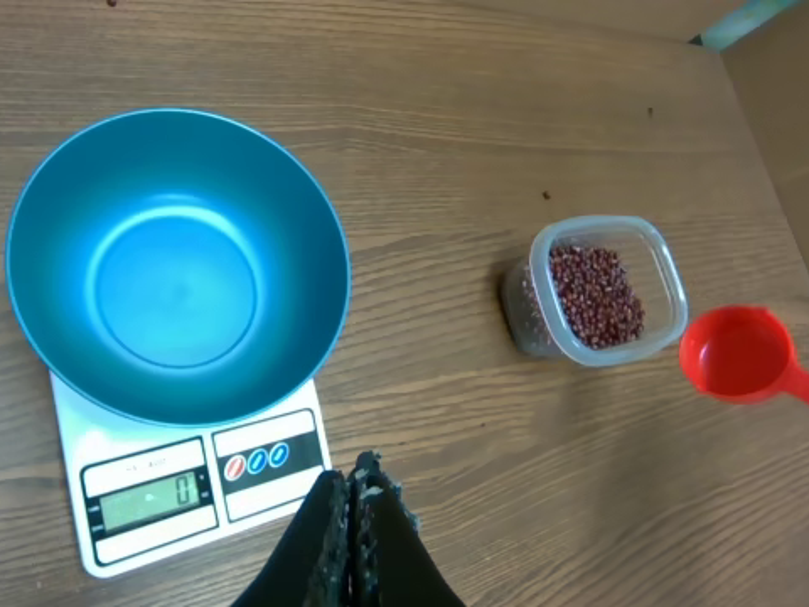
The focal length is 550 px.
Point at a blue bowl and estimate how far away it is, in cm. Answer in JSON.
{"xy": [181, 270], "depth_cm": 33.2}
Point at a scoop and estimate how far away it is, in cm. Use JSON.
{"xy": [735, 354], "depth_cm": 37.4}
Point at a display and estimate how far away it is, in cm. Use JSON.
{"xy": [166, 496], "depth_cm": 31.5}
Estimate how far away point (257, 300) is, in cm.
34.6
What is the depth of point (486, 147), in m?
0.530
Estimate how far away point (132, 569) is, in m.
0.303
